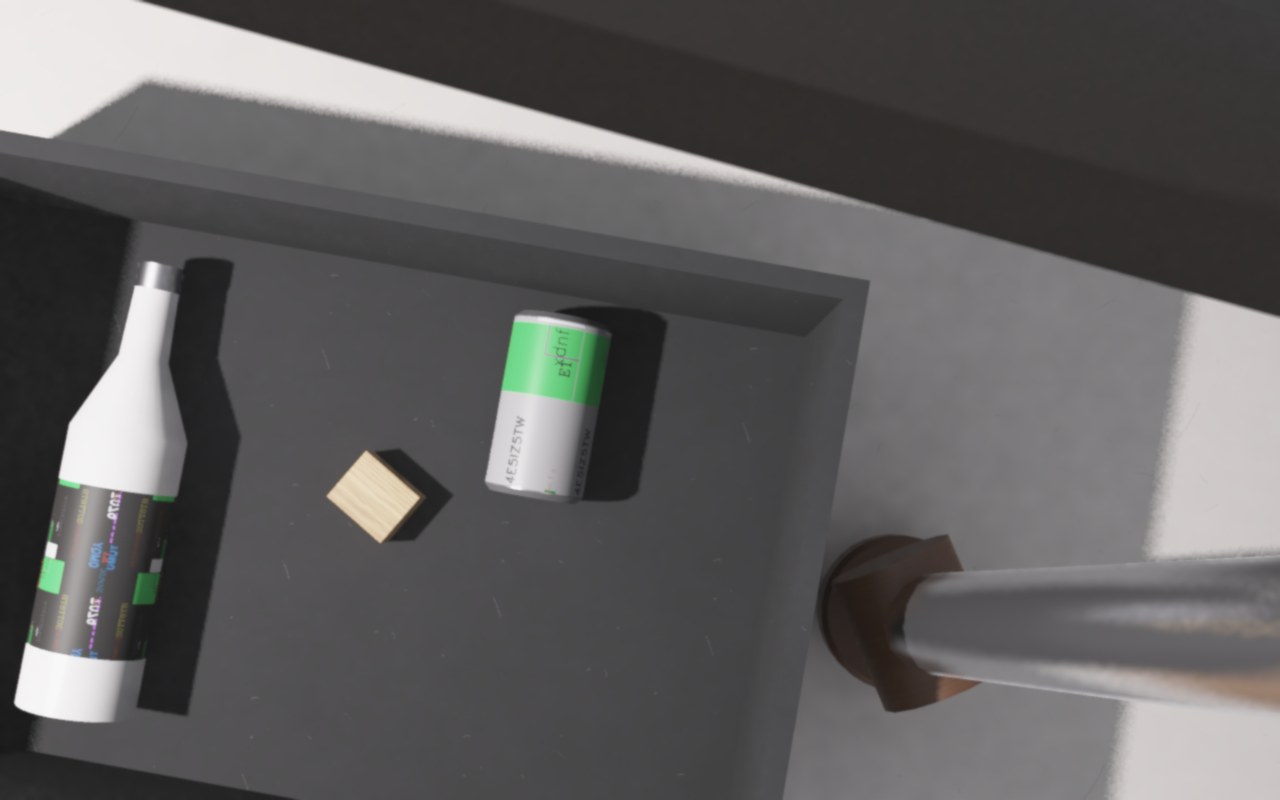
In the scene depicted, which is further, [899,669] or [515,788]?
[515,788]

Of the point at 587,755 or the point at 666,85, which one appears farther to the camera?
the point at 666,85

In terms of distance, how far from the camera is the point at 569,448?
100.6cm

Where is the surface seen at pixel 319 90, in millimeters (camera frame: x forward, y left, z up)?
(1084, 227, 219)

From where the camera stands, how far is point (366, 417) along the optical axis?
42.02 inches

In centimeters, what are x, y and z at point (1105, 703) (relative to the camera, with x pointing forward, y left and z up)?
(105.4, -32.0, -20.9)

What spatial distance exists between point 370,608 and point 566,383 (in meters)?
0.215

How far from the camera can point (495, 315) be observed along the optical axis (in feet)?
3.512

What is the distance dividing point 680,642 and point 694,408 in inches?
6.37

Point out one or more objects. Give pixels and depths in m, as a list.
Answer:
- bottle (110, 525): 0.991 m

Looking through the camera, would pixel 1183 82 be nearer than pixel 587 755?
No

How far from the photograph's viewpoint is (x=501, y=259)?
3.082 ft

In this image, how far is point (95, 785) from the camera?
39.16 inches

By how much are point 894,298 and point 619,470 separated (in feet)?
0.744

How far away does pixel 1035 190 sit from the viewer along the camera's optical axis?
61.20 inches

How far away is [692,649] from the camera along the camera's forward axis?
1.056 m

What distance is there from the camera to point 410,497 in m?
1.036

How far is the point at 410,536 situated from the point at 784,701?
0.334 metres
